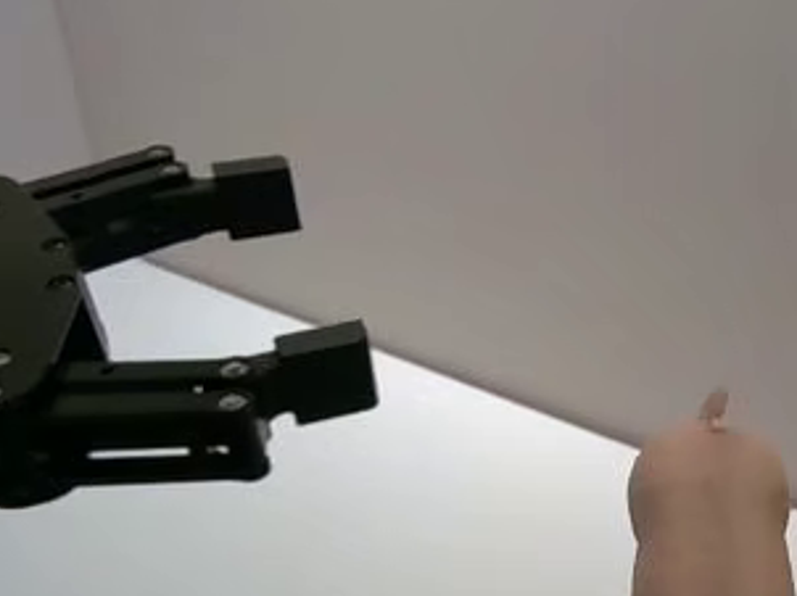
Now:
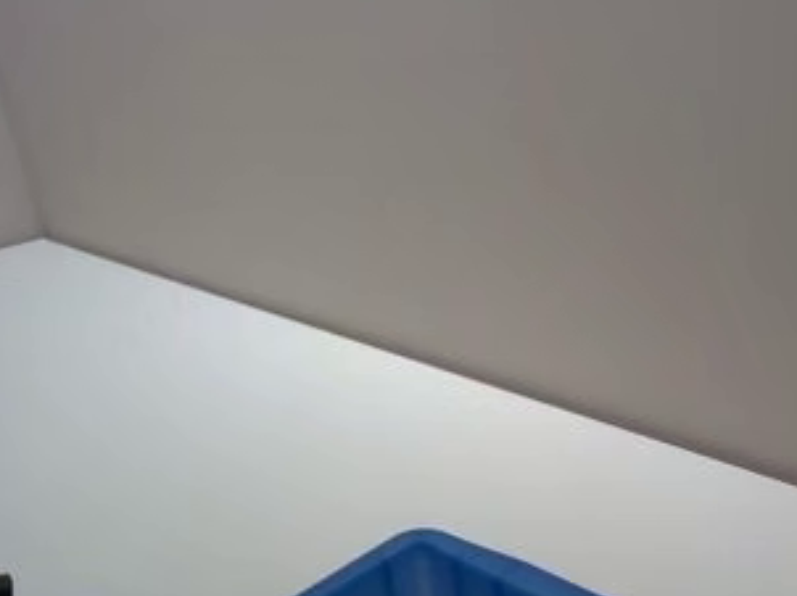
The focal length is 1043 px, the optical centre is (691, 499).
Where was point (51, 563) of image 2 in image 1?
out of view
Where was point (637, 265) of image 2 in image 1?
[756, 316]
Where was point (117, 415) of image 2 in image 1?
hidden
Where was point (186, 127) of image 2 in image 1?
[276, 148]
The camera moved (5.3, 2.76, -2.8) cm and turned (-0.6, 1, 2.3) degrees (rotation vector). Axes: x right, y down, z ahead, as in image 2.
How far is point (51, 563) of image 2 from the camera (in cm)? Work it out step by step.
In image 1: out of view, so can't triangulate
Depth by eye ~ 52.8 cm
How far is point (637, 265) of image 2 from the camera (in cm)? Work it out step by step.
In image 1: (756, 316)
Lens distortion: small
Corrected for the turn = (756, 316) rotated by (0.6, -1, -2.3) degrees = (730, 303)
Parallax in x = 730 - 637 = 93 px
Pixels from centre = 730 - 691 = 39 px
Depth = (focal length * move right - pixels from centre * move ahead) / parallax = (1043 * 5.3 - 39 * (-2.8)) / 93 = (5527.9 - (-109.2)) / 93 = 5637.1 / 93 = 60.6 cm
